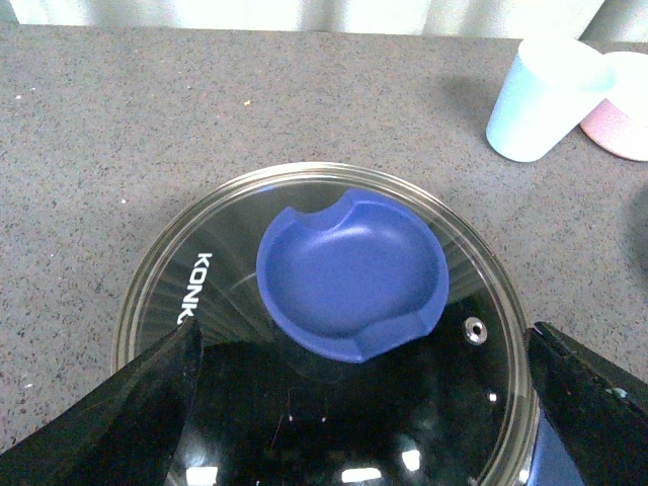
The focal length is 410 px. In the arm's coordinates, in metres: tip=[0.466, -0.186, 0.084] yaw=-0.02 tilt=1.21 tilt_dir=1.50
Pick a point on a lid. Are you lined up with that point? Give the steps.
Lid: at (439, 410)
Going straight down, the gripper lands at: (347, 355)
Offset right in the image: about 0.044 m
Offset up in the image: about 0.000 m
Image right, in the arm's axes = (cos(yaw), sin(yaw)) = (cos(-0.02), sin(-0.02)) = (1.000, -0.020)
Image up, in the arm's axes = (-sin(yaw), cos(yaw)) = (0.020, 1.000)
Move = offset right * image right + offset up * image up = 0.044 * (1.000, -0.020) + 0.000 * (0.020, 1.000) = (0.044, -0.001) m
New position = tip + move = (0.466, -0.186) + (0.044, -0.001) = (0.510, -0.187) m
Distance to move = sqrt(0.044^2 + (-0.001)^2) = 0.044 m
Lined up (within 0.02 m)? 0.044 >= 0.02, so no
